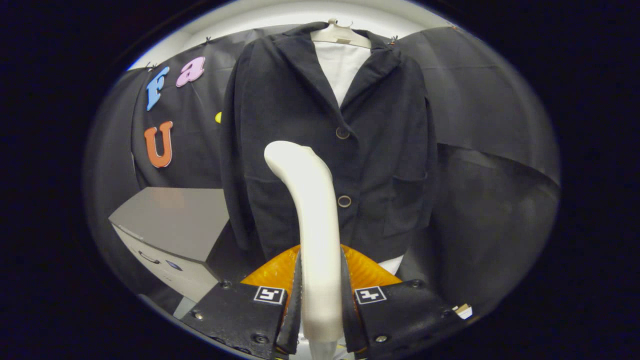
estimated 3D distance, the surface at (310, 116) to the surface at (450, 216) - 0.61 metres.
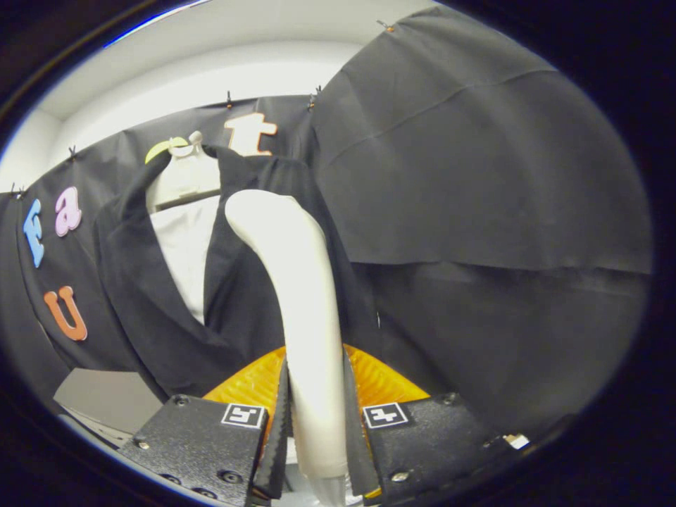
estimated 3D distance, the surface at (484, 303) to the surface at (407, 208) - 0.30 metres.
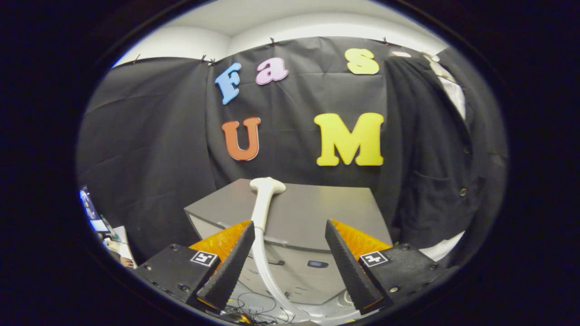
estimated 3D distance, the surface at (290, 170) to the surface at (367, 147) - 0.47 metres.
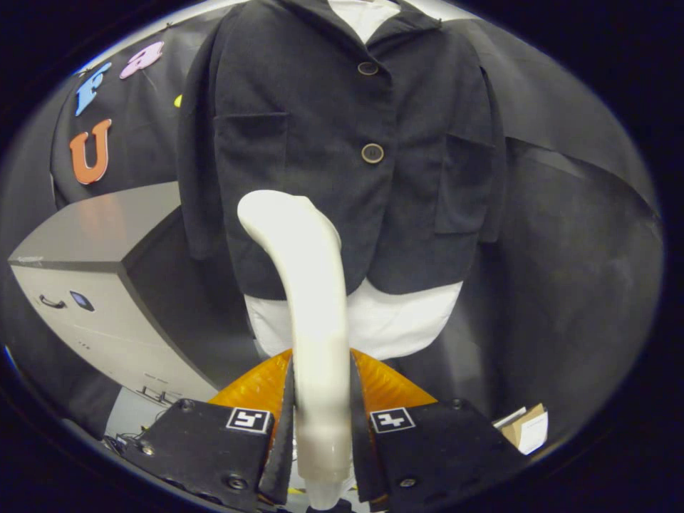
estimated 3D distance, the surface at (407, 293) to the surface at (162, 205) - 0.38 metres.
